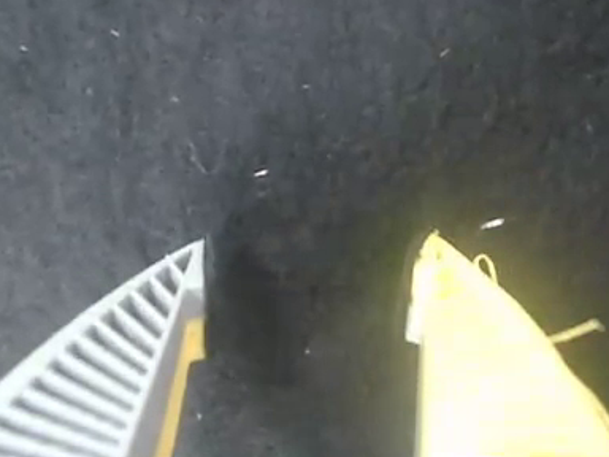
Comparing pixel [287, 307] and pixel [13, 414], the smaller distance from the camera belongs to pixel [13, 414].
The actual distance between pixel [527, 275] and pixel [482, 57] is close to 1.5 in.
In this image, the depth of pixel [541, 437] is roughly 3.3 in.
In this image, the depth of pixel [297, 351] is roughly 5.1 in.
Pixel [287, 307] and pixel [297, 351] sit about 0.3 in from each other.
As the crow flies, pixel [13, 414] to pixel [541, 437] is 2.4 in.
